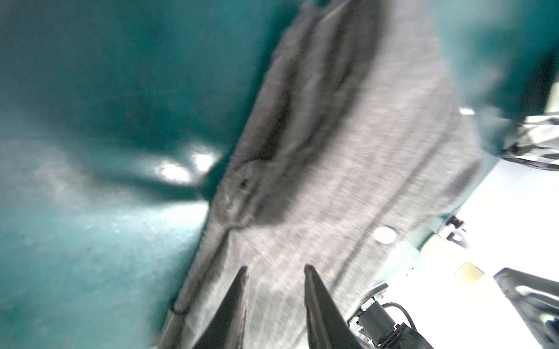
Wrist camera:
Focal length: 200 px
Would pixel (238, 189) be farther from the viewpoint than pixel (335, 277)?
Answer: No
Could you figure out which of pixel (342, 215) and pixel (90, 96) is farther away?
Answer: Pixel (342, 215)
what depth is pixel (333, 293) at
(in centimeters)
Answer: 15.6 cm
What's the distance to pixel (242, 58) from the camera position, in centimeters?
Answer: 7.8 cm
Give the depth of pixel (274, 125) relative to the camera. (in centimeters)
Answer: 9.6 cm
